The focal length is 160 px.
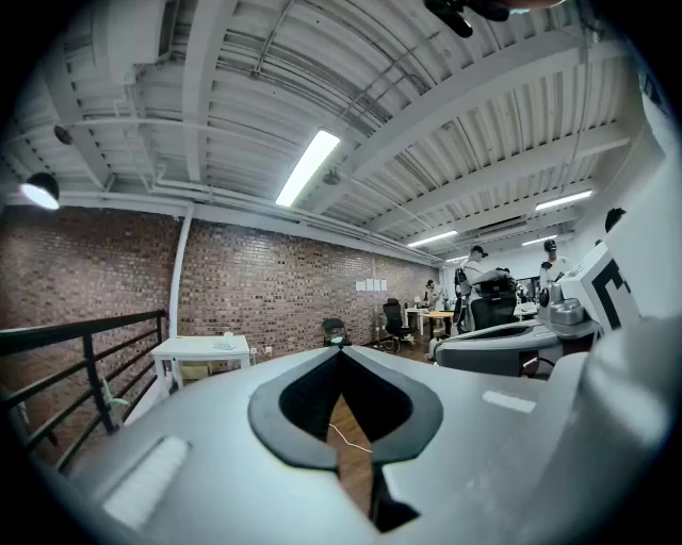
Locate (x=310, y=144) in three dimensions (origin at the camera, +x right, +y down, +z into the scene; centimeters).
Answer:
(-23.9, -99.4, 106.7)

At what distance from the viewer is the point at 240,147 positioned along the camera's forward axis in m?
1.483

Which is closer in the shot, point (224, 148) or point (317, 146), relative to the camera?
point (317, 146)

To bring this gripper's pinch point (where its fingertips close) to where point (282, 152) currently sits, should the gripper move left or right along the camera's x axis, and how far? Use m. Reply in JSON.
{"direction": "left", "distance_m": 0.733}

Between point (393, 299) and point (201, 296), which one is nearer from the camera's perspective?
point (201, 296)

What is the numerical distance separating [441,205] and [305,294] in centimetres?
290.7

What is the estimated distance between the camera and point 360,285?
3.713m

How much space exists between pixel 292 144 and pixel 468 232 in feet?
16.283

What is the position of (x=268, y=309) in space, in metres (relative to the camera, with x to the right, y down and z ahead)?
(-1.165, 0.626, 2.406)

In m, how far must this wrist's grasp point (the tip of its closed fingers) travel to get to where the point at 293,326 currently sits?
2.787

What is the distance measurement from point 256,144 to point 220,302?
2.166m

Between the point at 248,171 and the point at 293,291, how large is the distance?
2.018 meters

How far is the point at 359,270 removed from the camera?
3.763 meters

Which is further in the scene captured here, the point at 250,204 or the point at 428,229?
the point at 428,229

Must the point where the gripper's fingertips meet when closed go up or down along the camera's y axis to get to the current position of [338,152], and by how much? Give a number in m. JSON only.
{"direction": "up", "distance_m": 1.539}

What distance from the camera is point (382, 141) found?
53.87 inches

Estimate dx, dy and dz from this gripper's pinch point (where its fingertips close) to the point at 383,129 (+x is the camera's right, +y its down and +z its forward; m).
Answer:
(0.435, -1.541, 1.236)

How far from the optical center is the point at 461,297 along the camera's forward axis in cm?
204.3

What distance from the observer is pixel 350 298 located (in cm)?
345.8

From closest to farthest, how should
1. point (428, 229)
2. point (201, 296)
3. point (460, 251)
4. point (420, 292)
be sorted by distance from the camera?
point (201, 296), point (428, 229), point (460, 251), point (420, 292)

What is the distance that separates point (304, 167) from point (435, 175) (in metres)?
2.049

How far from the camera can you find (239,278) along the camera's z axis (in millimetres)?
2210

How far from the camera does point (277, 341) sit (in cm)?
239.6

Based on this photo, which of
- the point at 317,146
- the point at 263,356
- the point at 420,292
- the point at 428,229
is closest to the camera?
the point at 317,146

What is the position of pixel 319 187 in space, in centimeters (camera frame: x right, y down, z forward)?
(-35.3, -133.4, 242.5)

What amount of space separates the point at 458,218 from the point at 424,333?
330.6cm

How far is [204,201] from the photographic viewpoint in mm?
1967
